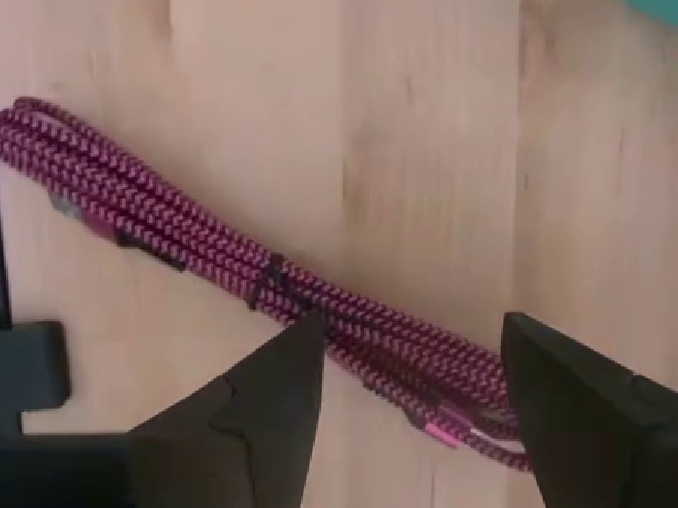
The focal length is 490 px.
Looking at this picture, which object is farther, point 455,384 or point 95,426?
point 95,426

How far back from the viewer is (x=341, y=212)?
135mm

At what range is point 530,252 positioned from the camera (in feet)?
0.416

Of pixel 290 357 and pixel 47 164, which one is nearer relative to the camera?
pixel 290 357

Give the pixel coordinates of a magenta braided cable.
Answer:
[195,224]

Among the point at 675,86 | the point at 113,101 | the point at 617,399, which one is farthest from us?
the point at 113,101

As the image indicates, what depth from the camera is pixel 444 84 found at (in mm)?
125

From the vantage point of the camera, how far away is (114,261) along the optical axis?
0.479 feet

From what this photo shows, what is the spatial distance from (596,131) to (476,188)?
1.32 inches

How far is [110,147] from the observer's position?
0.131 m

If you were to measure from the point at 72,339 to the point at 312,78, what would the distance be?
0.108 metres

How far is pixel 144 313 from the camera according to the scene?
0.149 m

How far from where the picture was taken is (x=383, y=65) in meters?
0.127

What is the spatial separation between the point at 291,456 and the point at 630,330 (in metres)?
0.099

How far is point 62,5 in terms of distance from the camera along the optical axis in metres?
0.140

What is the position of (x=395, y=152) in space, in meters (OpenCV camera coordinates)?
(0.015, -0.027, 0.130)

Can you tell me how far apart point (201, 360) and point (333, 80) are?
89mm

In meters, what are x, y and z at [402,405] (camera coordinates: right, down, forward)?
(0.016, 0.037, 0.119)
